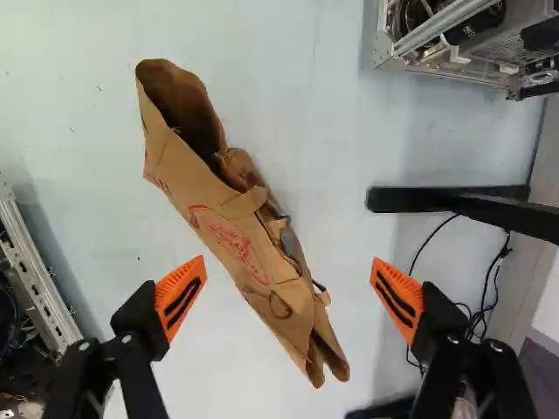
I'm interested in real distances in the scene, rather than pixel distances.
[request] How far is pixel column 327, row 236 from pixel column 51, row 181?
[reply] 59.6 cm.
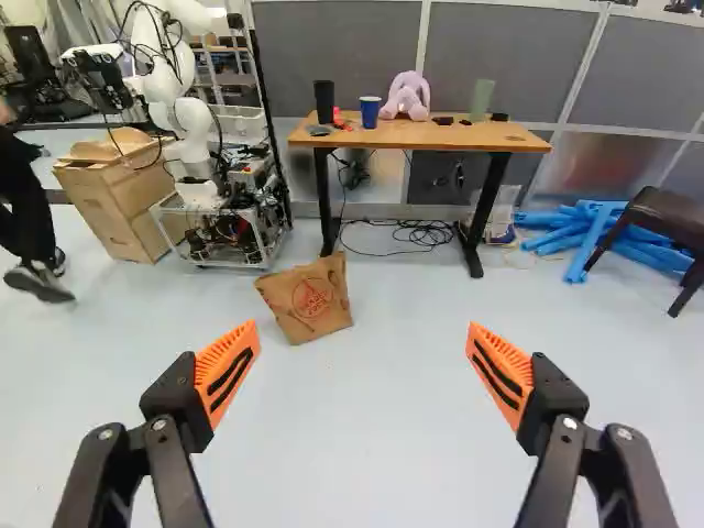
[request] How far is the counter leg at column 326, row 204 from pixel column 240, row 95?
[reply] 295.0 cm.
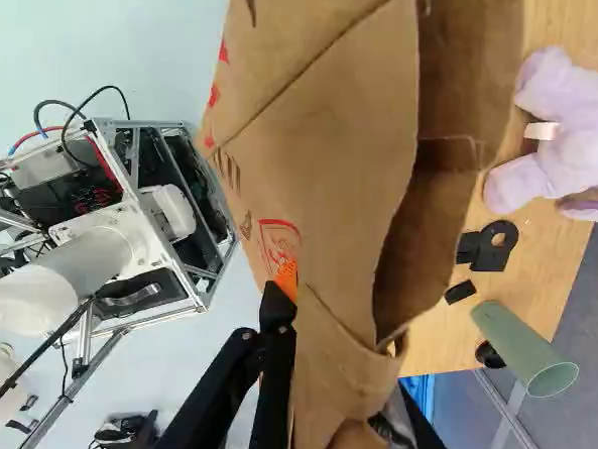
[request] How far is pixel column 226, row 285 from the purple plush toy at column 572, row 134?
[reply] 134.1 cm.
